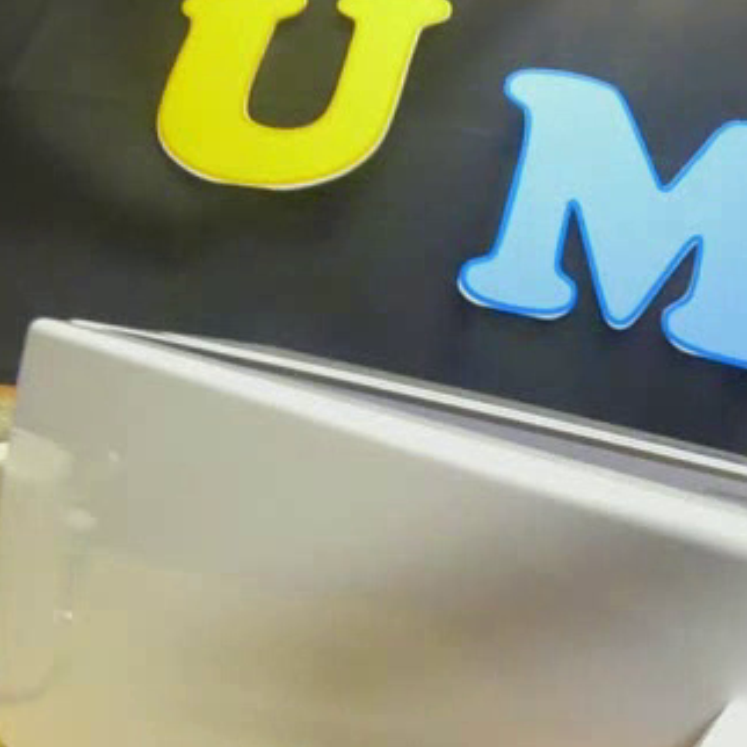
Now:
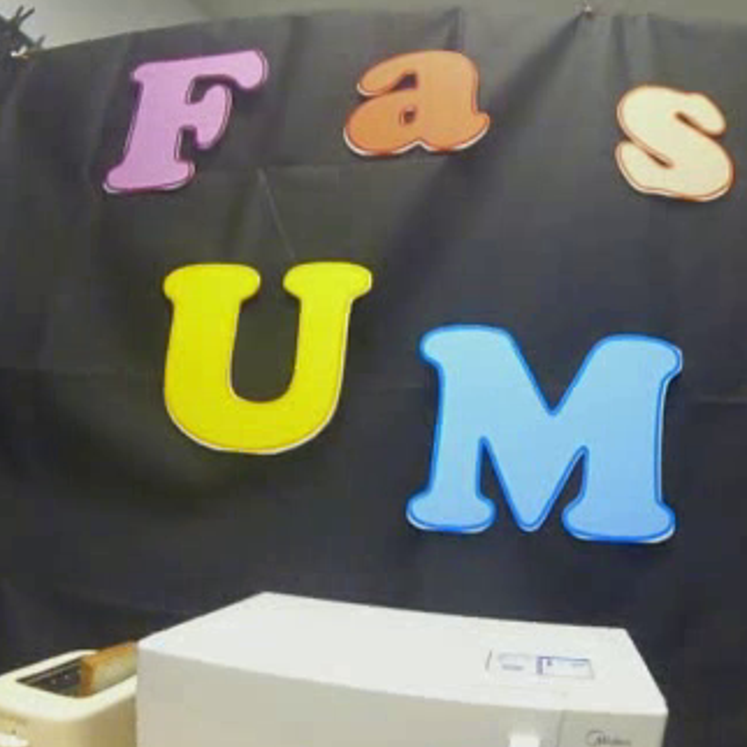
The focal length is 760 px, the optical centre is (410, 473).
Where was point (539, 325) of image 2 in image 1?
[654, 94]
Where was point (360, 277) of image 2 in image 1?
[437, 6]
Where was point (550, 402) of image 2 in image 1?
[663, 176]
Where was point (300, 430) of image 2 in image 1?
[330, 163]
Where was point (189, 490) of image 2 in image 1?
[169, 228]
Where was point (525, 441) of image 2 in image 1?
[626, 216]
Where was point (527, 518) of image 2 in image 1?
[617, 312]
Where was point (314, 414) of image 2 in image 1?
[352, 146]
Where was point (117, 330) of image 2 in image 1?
[114, 54]
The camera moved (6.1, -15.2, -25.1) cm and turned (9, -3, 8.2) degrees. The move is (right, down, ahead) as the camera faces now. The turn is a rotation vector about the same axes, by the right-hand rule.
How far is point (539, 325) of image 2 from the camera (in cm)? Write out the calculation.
Match in image 1: (654, 94)
Lens distortion: too large to triangulate
Estimated depth ≈ 97.9 cm
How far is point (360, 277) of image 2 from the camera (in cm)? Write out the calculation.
Match in image 1: (437, 6)
Lens distortion: too large to triangulate
Estimated depth ≈ 102.8 cm
